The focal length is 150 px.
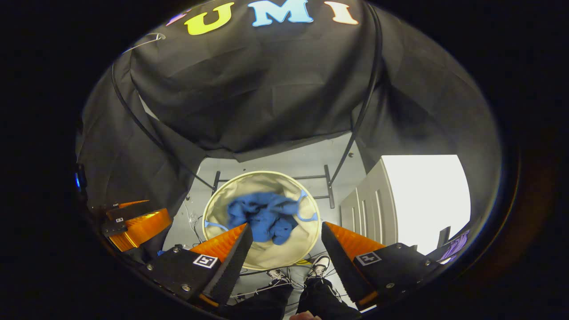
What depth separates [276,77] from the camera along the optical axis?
0.63m

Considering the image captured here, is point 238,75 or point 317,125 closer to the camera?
point 238,75

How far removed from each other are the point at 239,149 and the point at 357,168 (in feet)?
3.01

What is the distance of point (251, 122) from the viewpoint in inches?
33.52

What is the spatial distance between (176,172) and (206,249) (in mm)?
1134

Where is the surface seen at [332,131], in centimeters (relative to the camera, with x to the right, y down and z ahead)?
(36.9, -28.9, 105.8)

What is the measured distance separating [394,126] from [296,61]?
0.79m

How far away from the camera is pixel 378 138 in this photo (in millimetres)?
938

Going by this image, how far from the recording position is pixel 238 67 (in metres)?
0.54

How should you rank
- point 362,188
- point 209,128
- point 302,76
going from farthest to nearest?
point 209,128 > point 302,76 > point 362,188

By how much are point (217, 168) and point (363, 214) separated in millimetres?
1046

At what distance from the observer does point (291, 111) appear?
84.0 centimetres

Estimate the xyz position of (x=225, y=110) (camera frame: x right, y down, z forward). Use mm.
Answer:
(-359, -363, 741)

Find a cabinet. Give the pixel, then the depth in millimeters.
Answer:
[369,209], 415 millimeters

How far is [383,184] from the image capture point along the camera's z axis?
33.6 centimetres

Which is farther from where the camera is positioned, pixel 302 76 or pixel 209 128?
pixel 209 128

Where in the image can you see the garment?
[262,218]

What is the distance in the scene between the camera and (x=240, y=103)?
731 millimetres

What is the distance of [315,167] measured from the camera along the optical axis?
1014 mm
